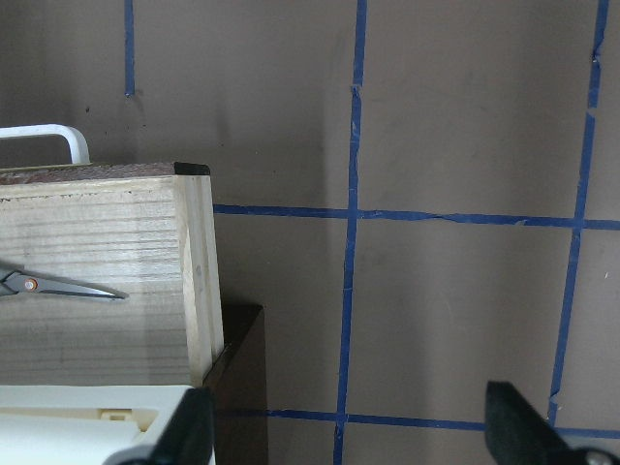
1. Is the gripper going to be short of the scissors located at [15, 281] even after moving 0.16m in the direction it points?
yes
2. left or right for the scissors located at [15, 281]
left
